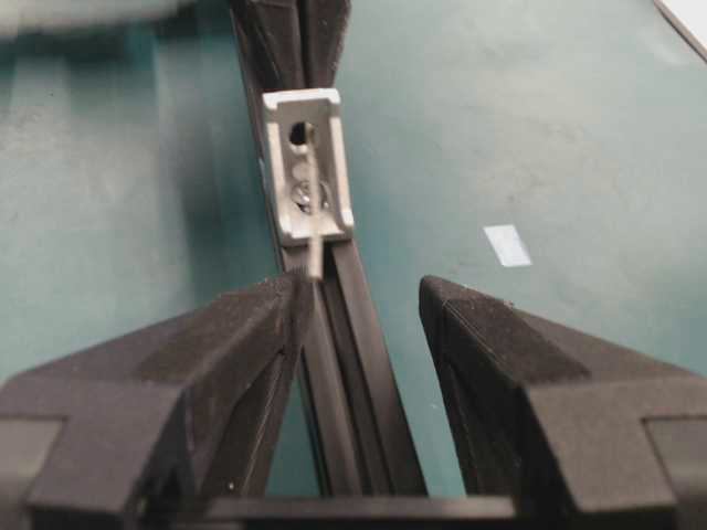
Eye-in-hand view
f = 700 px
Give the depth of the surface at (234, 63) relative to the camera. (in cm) Along the camera's viewing axis, the surface at (234, 63) is 29.2 cm out.
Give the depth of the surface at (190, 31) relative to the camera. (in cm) Along the camera's viewing axis, the surface at (190, 31) is 30.5 cm out.
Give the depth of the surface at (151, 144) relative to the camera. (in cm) Along the camera's viewing axis, the surface at (151, 144) is 25.5 cm out.
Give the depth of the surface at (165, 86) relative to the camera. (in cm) Along the camera's viewing axis, the surface at (165, 86) is 27.8 cm out.
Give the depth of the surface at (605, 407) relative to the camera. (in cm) Along the camera's viewing axis, the surface at (605, 407) is 7.9 cm out.
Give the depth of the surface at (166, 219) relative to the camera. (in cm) Along the camera's viewing axis, the surface at (166, 219) is 23.2 cm out.
